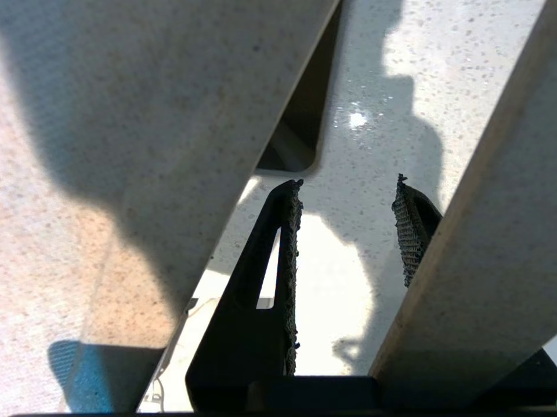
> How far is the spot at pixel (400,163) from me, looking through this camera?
275 mm.
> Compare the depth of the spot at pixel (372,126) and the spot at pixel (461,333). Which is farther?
The spot at pixel (372,126).
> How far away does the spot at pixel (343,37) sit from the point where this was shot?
242 mm.
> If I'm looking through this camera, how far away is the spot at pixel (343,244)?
295 mm.
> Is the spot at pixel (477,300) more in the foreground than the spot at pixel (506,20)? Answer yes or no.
Yes.
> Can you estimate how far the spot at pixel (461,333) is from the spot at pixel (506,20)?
271 mm.
